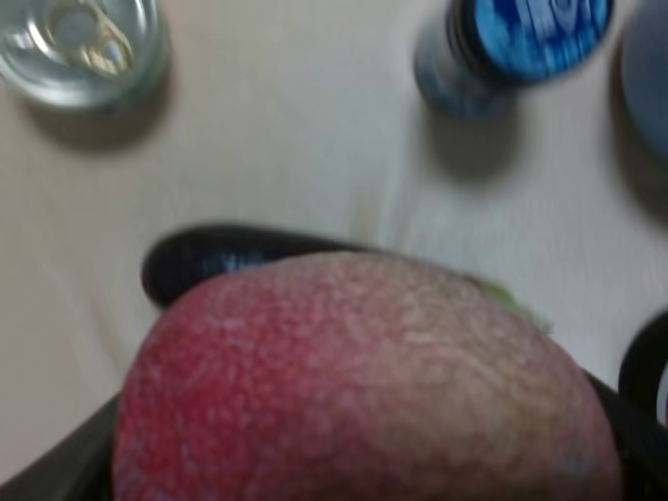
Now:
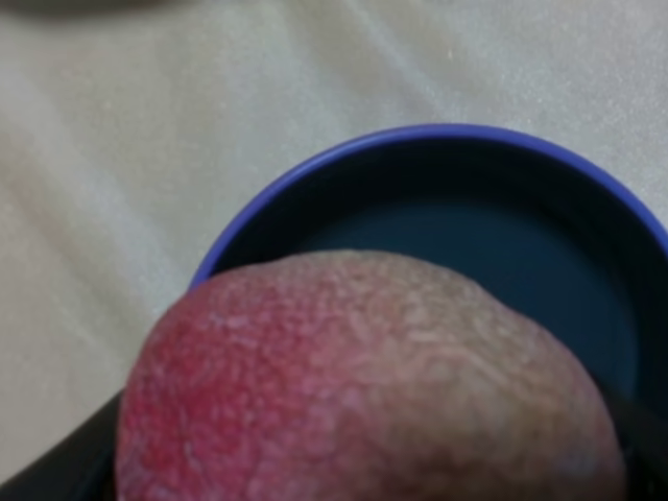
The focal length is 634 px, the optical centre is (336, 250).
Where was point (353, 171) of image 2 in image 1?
out of view
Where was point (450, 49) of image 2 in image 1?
hidden
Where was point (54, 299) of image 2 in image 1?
out of view
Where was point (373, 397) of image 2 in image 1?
moved
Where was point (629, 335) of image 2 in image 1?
out of view
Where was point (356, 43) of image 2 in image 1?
hidden
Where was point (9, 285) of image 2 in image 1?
out of view
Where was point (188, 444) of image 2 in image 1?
on the gripper
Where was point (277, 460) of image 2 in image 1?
moved
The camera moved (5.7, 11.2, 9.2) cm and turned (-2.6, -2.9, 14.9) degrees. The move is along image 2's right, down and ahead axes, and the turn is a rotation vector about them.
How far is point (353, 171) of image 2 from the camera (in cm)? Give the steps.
Same point in image 1: out of view, so can't triangulate
Depth by eye ~ 17.3 cm
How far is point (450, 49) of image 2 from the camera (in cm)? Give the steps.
Same point in image 1: hidden, so can't triangulate
Depth by eye ~ 19.7 cm
